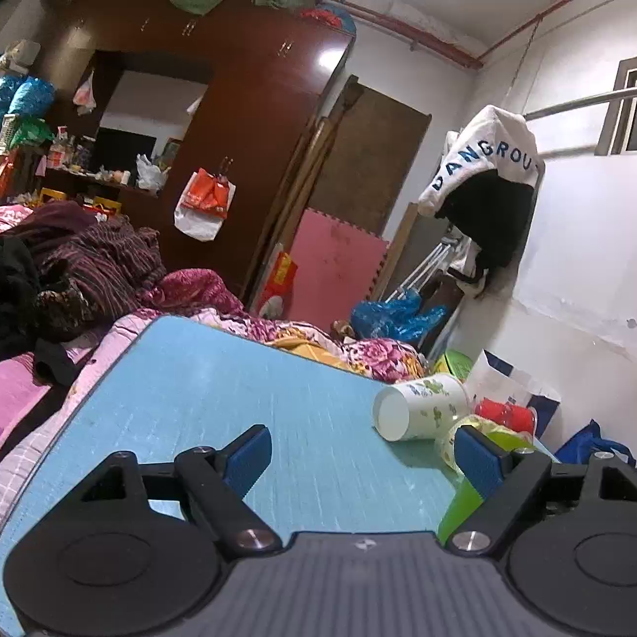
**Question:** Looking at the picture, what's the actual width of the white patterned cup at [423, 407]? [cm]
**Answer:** 5.5 cm.

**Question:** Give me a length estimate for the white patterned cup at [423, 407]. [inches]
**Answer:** 3.7 in.

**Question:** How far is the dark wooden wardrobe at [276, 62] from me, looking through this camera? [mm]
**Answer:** 1781 mm.

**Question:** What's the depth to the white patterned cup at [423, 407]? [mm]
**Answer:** 312 mm.

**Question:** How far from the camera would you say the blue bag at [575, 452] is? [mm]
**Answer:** 686 mm.

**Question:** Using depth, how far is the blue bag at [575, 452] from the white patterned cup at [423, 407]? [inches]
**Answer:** 23.3 in.

